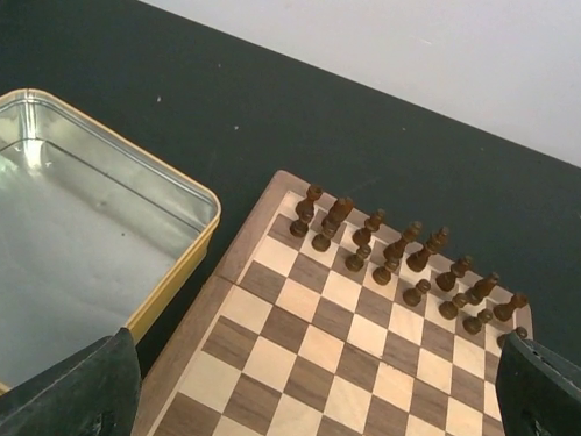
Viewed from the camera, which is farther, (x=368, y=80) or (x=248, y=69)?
(x=368, y=80)

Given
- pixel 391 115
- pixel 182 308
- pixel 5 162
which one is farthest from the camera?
pixel 391 115

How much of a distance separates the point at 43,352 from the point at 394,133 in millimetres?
473

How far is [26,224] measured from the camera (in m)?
0.347

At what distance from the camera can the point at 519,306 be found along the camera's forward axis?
40.1 cm

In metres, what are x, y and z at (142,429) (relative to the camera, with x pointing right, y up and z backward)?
(-0.084, -0.121, -0.267)

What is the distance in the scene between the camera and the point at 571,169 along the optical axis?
73.3 centimetres

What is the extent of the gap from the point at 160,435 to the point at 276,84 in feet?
1.437

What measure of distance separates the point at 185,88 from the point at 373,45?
0.958 ft

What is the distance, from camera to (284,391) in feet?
1.010

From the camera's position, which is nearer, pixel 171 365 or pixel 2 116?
pixel 171 365

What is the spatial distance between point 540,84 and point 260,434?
65.6 centimetres

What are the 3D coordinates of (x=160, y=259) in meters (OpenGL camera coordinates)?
(-0.102, -0.033, -0.366)

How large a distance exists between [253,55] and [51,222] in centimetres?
36.3

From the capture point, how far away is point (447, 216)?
0.529 meters

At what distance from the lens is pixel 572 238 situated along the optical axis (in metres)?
0.597

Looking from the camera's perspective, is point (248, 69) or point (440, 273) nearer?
point (440, 273)

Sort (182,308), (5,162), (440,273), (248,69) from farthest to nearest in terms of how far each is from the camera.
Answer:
(248,69)
(440,273)
(5,162)
(182,308)

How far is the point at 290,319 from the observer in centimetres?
34.3

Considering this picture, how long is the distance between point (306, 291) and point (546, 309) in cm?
29.8

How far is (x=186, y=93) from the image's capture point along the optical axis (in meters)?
0.510

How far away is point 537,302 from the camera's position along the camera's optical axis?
1.601 ft

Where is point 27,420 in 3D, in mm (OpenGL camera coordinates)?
(-36, -27, -64)
